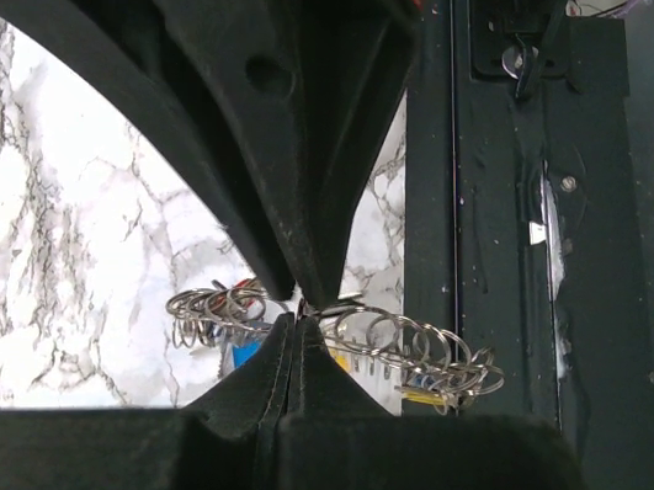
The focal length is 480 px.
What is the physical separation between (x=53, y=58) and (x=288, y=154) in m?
0.370

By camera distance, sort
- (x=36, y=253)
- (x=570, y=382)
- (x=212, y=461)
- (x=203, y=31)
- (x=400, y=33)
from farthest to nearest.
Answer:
(x=36, y=253)
(x=570, y=382)
(x=400, y=33)
(x=203, y=31)
(x=212, y=461)

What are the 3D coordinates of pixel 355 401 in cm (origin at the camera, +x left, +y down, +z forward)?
(-0.5, 2.7, 8.1)

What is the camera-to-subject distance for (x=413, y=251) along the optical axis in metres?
0.335

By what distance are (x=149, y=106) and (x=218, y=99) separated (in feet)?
0.061

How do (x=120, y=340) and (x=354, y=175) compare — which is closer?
(x=354, y=175)

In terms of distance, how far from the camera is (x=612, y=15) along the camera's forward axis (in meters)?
0.376

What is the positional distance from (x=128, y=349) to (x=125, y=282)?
0.046 metres

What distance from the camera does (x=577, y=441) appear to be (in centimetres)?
29.8

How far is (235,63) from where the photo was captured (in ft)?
0.265

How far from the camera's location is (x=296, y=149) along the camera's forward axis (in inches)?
3.82

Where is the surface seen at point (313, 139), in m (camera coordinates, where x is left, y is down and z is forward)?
(0.003, -0.023, 0.105)

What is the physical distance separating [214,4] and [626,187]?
0.351 metres

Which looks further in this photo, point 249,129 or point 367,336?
point 367,336

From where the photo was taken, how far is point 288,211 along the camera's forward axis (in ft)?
0.355

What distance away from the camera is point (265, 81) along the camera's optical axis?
0.085m

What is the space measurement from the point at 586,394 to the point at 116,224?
33.7 cm

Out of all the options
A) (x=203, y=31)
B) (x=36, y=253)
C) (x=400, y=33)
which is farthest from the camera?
(x=36, y=253)

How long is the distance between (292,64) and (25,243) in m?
0.334

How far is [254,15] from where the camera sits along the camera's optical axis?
0.236 feet

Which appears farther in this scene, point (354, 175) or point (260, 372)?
point (354, 175)

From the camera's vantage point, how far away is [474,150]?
0.353m

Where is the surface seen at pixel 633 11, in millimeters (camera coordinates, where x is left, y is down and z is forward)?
(-234, -178, 377)
